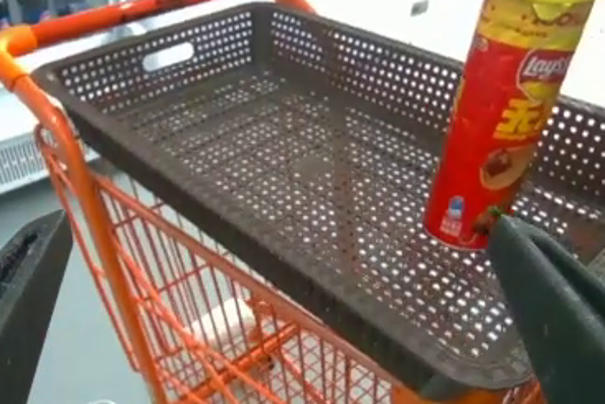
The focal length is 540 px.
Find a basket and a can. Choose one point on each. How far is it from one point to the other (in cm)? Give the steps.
Basket: at (188, 50), depth ~ 66.2 cm
Can: at (508, 108), depth ~ 36.0 cm
Difference in the image plane ~ 28.8 cm
Depth difference = 66.2 - 36.0 = 30.2 cm
Distance = sqrt(difference in the image plane**2 + depth difference**2) = sqrt(28.8**2 + 30.2**2) = 41.7 cm
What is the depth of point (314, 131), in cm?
60.1
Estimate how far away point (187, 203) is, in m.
0.414
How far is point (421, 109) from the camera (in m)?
0.585
